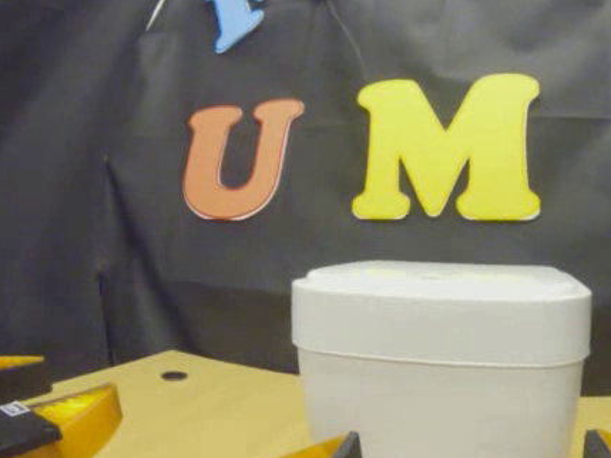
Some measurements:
I'd like the distance from the camera to pixel <244, 91>. approx. 103.0cm
Depth of pixel <499, 383> from the viewer? approx. 22.7cm
Quick one: pixel <516, 189> nearer the lens than pixel <127, 142>? (yes/no) yes
Is pixel <225, 91> less than 44cm from the camera? (yes/no) no
From this vantage point, how far off is pixel <571, 404>? approx. 21.6cm
How far from the camera would you say pixel <362, 379> is? approx. 26.5cm
